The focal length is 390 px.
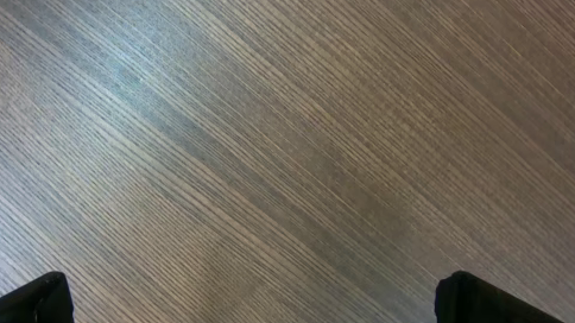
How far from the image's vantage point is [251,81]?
0.221 meters

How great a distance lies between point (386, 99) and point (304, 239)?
96mm

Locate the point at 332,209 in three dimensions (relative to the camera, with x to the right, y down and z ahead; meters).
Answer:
(0.026, 0.028, 0.230)

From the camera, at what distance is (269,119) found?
223 mm

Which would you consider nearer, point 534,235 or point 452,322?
point 452,322

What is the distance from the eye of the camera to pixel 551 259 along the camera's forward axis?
0.251 metres

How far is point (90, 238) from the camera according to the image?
211mm

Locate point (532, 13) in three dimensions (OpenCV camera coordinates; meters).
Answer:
(0.150, -0.091, 0.244)

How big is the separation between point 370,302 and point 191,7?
0.661ft

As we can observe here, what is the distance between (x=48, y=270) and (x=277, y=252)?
0.427ft

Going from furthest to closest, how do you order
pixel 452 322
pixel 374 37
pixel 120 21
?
pixel 374 37
pixel 120 21
pixel 452 322

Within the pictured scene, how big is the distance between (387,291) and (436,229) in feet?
0.156

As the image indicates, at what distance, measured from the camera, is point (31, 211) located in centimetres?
20.6

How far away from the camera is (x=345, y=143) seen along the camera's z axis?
230 mm

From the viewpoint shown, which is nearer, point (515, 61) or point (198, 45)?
point (198, 45)

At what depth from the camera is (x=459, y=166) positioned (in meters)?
0.240

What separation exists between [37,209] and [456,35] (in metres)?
0.265

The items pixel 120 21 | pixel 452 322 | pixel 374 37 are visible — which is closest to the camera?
pixel 452 322

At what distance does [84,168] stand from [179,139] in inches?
2.18

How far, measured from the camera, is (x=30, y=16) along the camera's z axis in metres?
0.203

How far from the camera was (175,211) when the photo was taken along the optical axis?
0.217 meters

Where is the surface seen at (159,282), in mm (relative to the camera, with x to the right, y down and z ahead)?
(-73, 69, 217)

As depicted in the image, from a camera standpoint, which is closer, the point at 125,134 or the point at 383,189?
the point at 125,134
